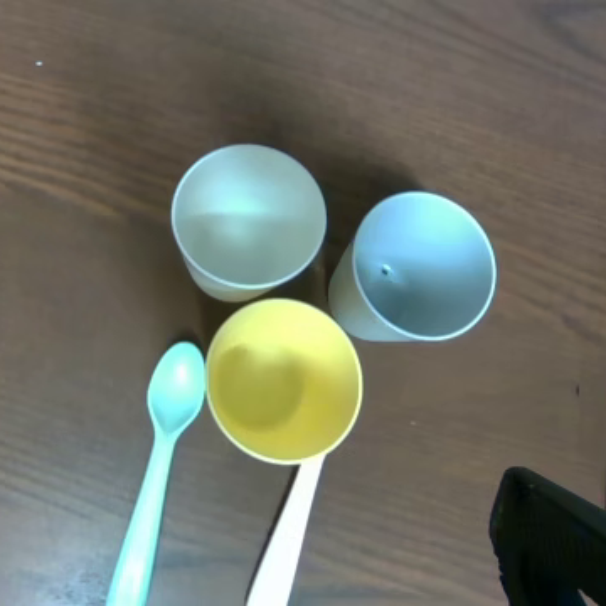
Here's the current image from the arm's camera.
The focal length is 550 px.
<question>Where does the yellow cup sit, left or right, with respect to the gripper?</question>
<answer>right</answer>
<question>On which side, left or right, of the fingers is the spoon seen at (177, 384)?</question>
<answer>left</answer>
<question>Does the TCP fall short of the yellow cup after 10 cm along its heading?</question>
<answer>yes</answer>
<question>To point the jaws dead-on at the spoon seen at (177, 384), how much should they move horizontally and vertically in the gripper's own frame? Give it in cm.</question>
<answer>2.7 to the left, then 11.5 down</answer>
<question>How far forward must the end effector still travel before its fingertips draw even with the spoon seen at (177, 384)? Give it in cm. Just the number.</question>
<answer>20.2</answer>
